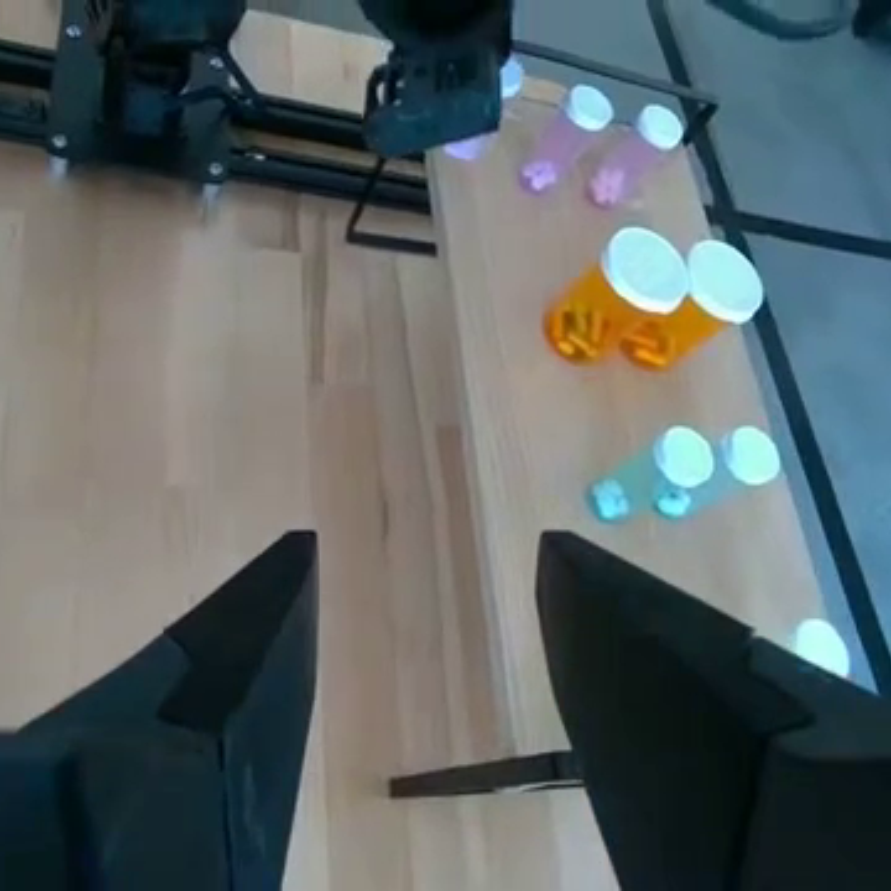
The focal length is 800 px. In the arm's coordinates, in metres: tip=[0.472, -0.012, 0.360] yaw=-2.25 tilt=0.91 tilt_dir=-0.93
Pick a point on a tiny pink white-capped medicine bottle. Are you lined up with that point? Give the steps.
Tiny pink white-capped medicine bottle: at (580, 120)
Going straight down, the gripper lands at: (148, 806)
Gap right in the picture: about 0.174 m
Gap up in the picture: about 0.336 m
Picture right, in the arm's axes = (cos(yaw), sin(yaw)) = (cos(-2.25), sin(-2.25)) = (-0.628, -0.778)
Picture up, in the arm's axes = (-sin(yaw), cos(yaw)) = (0.778, -0.628)
Move = gap right * picture right + gap up * picture up = 0.174 * (-0.628, -0.778) + 0.336 * (0.778, -0.628) = (0.152, -0.346) m
Goal = tip + move = (0.472, -0.012) + (0.152, -0.346) = (0.624, -0.358) m
Length of the move = sqrt(0.152^2 + (-0.346)^2) = 0.378 m
Lined up (within 0.02 m)? 0.378 >= 0.02, so no
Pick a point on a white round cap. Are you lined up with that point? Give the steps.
White round cap: at (751, 456)
Going straight down, the gripper lands at: (148, 806)
Gap right in the picture: about 0.238 m
Gap up in the picture: about 0.138 m
Picture right, in the arm's axes = (cos(yaw), sin(yaw)) = (cos(-2.25), sin(-2.25)) = (-0.628, -0.778)
Picture up, in the arm's axes = (-sin(yaw), cos(yaw)) = (0.778, -0.628)
Move = gap right * picture right + gap up * picture up = 0.238 * (-0.628, -0.778) + 0.138 * (0.778, -0.628) = (-0.042, -0.272) m
Goal = tip + move = (0.472, -0.012) + (-0.042, -0.272) = (0.430, -0.284) m
Length of the move = sqrt((-0.042)^2 + (-0.272)^2) = 0.275 m
Lined up (within 0.02 m)? 0.275 >= 0.02, so no
